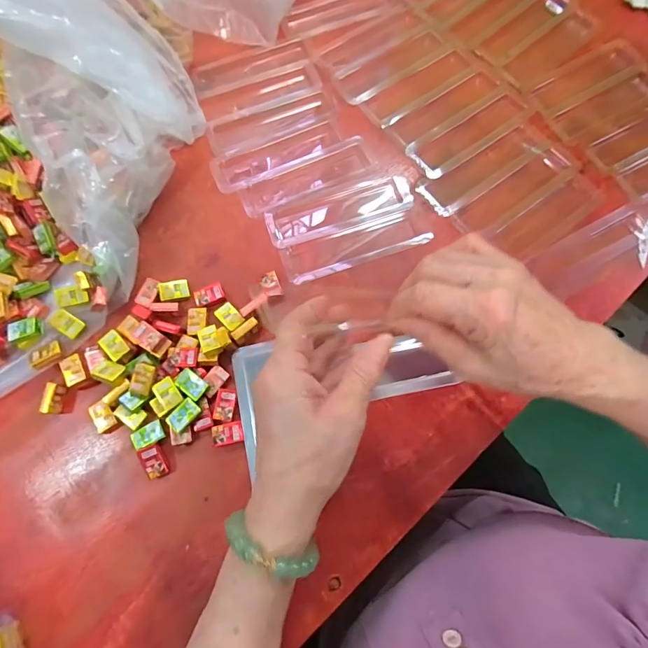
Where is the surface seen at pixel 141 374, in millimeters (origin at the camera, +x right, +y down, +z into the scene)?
(-149, 42, 327)

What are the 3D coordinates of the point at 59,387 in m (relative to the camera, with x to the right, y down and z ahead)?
(-0.224, 0.054, 0.339)

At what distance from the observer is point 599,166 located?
15.30 inches

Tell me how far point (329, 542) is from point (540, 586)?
0.148 metres

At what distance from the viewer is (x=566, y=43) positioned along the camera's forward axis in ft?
1.423

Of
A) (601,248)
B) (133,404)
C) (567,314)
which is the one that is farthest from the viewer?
(601,248)

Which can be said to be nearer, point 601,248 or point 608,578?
point 608,578

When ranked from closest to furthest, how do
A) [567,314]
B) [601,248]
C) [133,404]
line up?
[567,314] → [133,404] → [601,248]

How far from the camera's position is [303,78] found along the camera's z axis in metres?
0.433

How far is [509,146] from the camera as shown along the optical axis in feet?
1.330

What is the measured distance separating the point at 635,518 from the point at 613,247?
2.845 feet

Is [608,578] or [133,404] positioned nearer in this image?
[608,578]

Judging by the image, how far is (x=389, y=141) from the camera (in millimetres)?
405

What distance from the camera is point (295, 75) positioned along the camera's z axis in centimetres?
43.5

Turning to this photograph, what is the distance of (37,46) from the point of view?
0.315 m

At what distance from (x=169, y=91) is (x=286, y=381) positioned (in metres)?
0.298

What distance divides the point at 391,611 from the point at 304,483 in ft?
0.553

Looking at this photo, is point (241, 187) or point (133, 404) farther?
point (241, 187)

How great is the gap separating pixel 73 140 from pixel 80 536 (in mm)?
323

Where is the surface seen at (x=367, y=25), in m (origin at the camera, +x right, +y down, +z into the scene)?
(0.049, -0.335, 0.448)

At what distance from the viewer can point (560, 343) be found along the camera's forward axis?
0.226 metres

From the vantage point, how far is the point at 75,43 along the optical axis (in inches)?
12.56

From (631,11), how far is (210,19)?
47.4cm
